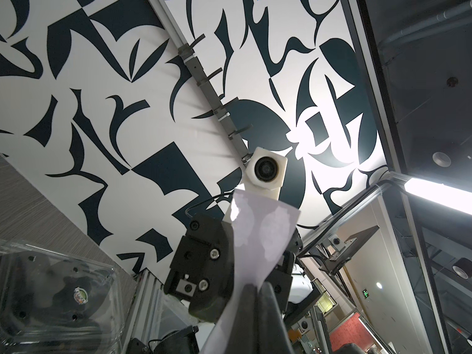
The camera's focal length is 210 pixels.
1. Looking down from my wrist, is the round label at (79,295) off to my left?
yes
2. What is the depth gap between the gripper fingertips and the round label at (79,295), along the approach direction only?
Approx. 14.3 cm.
